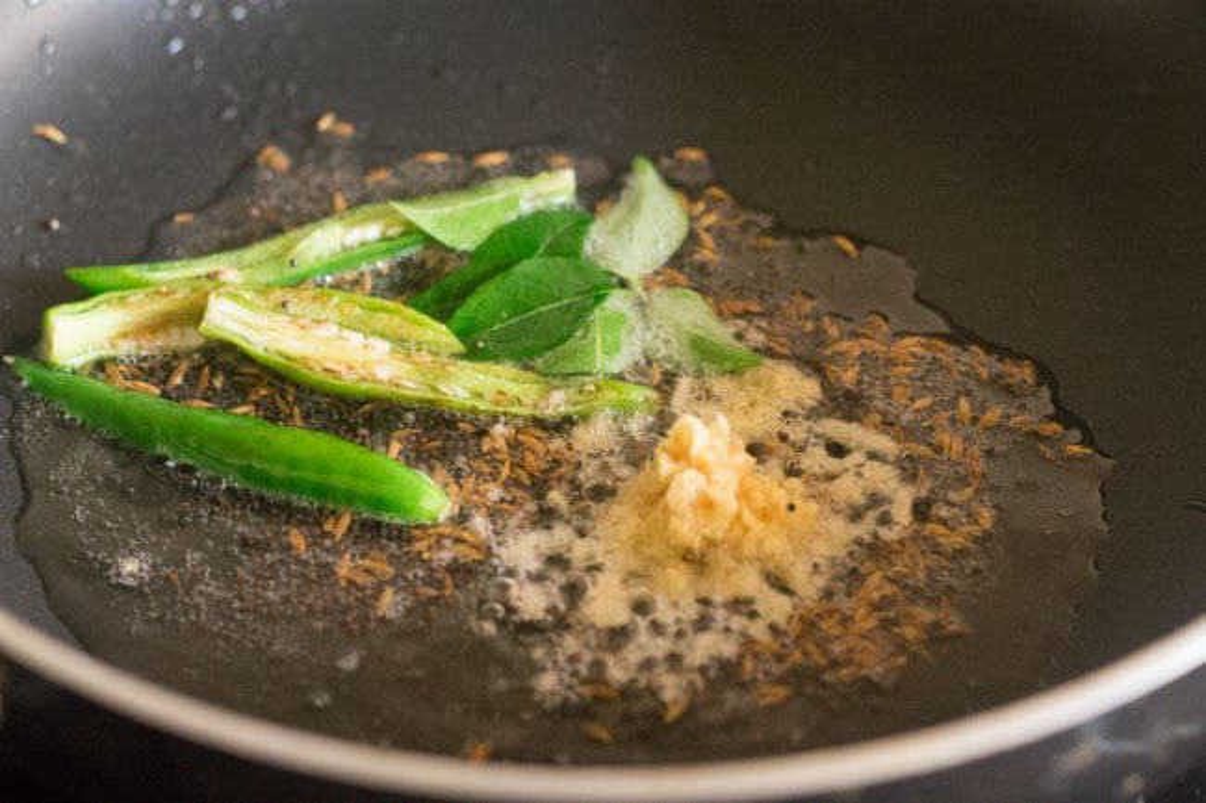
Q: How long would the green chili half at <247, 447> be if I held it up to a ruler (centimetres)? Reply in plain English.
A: Based on the photo, the length of the green chili half at <247, 447> is estimated at 6.1 centimeters.
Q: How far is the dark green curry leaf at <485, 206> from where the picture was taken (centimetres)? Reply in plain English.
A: The dark green curry leaf at <485, 206> lies at roughly 31.8 centimeters from the camera.
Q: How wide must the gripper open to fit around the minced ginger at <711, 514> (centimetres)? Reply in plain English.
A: A grasp on the minced ginger at <711, 514> requires a jaw opening of about 2.4 centimeters.
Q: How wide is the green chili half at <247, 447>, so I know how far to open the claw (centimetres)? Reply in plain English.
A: The breadth of the green chili half at <247, 447> is about 0.9 centimeters.
